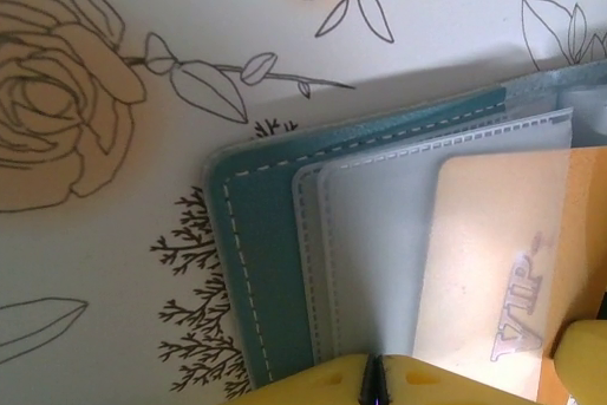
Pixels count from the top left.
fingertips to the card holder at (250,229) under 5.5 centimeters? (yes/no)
Yes

